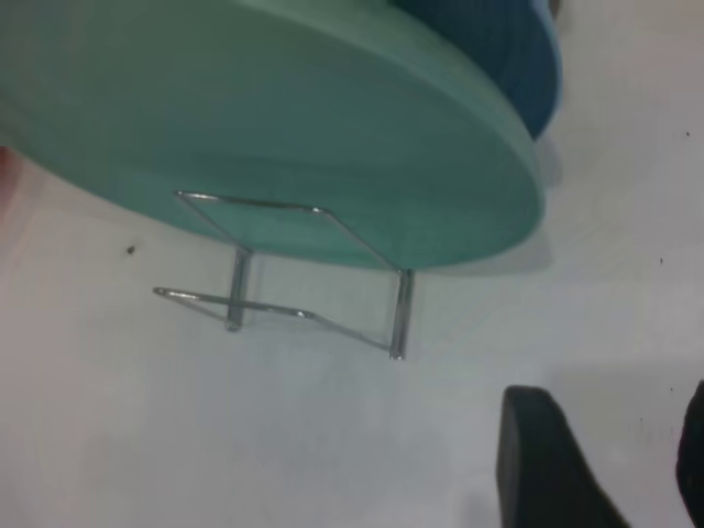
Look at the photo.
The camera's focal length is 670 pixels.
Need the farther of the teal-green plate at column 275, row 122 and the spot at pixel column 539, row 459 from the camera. the teal-green plate at column 275, row 122
